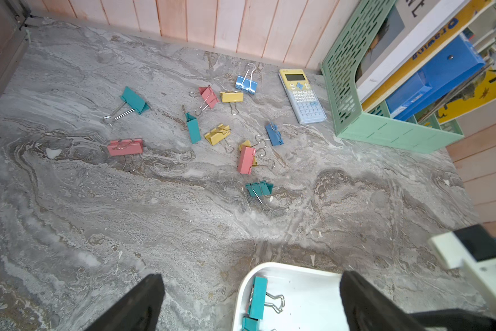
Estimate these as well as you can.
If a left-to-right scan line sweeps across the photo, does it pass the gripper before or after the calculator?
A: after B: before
B
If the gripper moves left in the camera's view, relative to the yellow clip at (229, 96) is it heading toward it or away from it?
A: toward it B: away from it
A
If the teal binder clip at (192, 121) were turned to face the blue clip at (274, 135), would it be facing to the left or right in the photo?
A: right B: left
A
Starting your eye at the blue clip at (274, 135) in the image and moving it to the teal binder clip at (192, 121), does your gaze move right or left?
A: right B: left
B
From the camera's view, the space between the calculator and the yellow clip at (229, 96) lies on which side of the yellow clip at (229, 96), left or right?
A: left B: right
B
